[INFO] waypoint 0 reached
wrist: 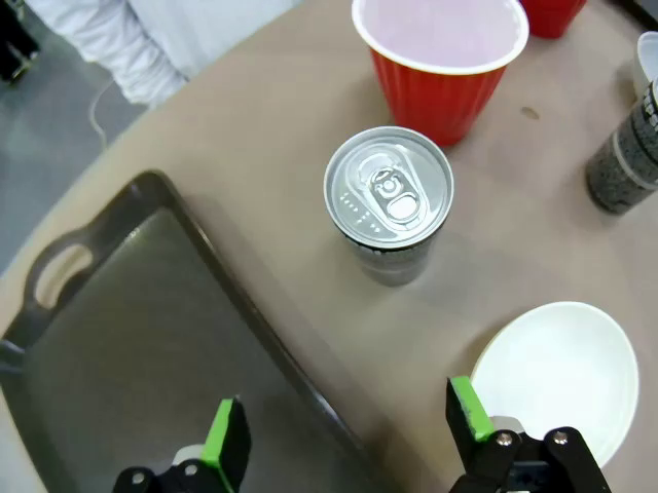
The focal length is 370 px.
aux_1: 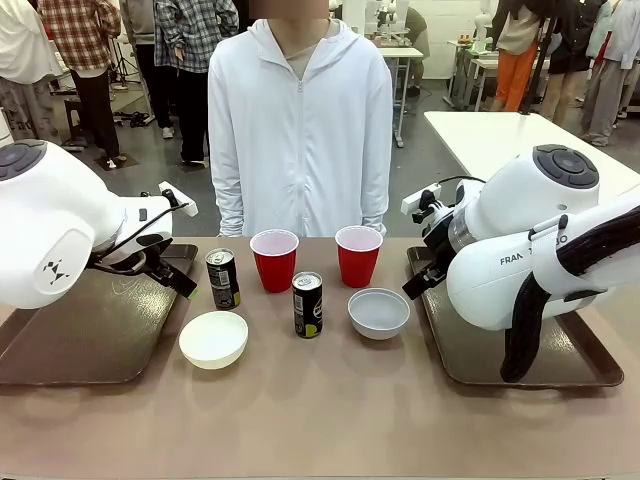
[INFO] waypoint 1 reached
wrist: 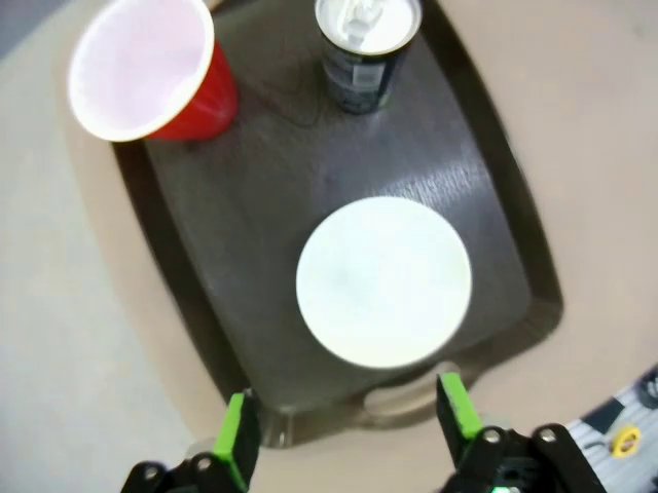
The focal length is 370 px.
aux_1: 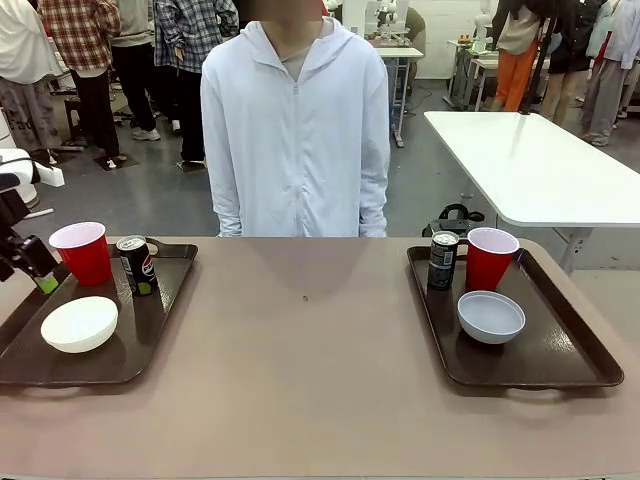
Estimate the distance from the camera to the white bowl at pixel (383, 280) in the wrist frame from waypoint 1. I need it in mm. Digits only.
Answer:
237
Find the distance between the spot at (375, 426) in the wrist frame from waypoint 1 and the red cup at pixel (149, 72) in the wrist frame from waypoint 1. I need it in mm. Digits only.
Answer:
309
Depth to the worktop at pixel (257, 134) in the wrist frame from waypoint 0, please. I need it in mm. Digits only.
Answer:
288
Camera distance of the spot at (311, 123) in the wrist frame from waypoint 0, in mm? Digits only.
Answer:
282
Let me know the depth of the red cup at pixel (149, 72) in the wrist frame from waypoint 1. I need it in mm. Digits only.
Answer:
210
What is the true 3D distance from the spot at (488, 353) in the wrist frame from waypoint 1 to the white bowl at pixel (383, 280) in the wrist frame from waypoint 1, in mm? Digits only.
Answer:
125
